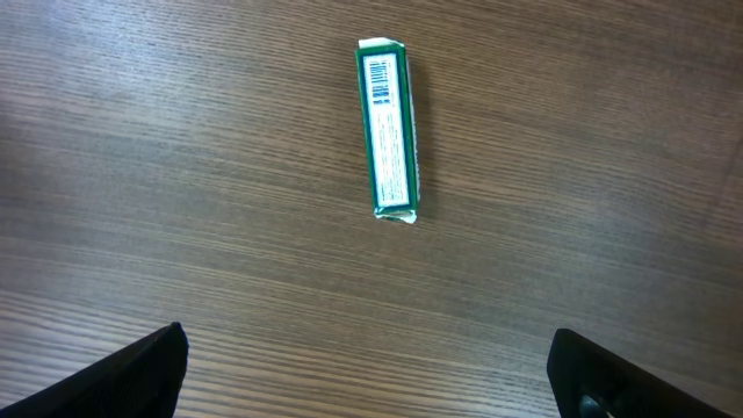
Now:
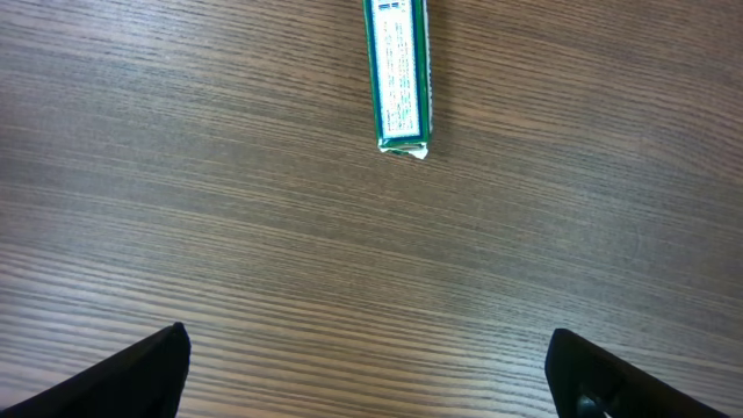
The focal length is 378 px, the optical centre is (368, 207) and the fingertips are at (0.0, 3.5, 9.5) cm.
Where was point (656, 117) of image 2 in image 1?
[610, 184]
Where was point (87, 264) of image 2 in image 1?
[110, 316]
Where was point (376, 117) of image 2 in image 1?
[372, 190]
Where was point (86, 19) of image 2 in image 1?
[130, 108]
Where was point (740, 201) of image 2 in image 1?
[689, 254]
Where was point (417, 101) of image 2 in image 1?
[406, 177]
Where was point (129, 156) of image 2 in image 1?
[156, 219]
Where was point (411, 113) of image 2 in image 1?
[401, 186]
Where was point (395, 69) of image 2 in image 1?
[387, 150]
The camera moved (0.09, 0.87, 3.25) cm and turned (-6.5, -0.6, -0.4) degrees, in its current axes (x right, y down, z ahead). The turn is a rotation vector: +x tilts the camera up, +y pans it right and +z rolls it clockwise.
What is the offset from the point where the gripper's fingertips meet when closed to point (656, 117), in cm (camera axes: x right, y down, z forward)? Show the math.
Match in image 1: (610, 184)
Lens distortion: small
With the camera's turn undone = (610, 184) rotated by (6.5, 0.6, 0.4) degrees = (619, 142)
Parallax in x = 619 − 656 = -37 px
Pixels from centre = 619 − 368 = 251 px
Depth = (focal length × move right − pixels from centre × move ahead) ÷ parallax = (378 × 0.09 − 251 × 3.25) ÷ (-37) = (34.02 − 815.75) ÷ (-37) = -781.73 ÷ (-37) = 21.1 cm
Right of the camera ≈ 16.3 cm
Down from the camera ≈ -5.1 cm
From the fingertips = (right, down, depth) − fingertips = (16.3, -5.1, 21.1) − (0.0, 3.5, 9.5) = (16.3, -8.6, 11.6) cm
Would the fingertips close on that exact spot? no
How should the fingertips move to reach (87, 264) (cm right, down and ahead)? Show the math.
Match in image 1: (110, 316)
Lens distortion: small
With the camera's turn undone = (110, 316) rotated by (6.5, 0.6, 0.4) degrees = (122, 269)
Parallax in x = 122 − 87 = 35 px
Pixels from centre = 122 − 368 = -246 px
Depth = (focal length × move right − pixels from centre × move ahead) ÷ parallax = (378 × 0.09 − (-246) × 3.25) ÷ 35 = (34.02 − (-799.5)) ÷ 35 = 833.52 ÷ 35 = 23.8 cm
Right of the camera ≈ -17.9 cm
Down from the camera ≈ 3.6 cm
From the fingertips = (right, down, depth) − fingertips = (-17.9, 3.6, 23.8) − (0.0, 3.5, 9.5) = (-17.9, 0.1, 14.3) cm
Would the fingertips close on that exact spot? no
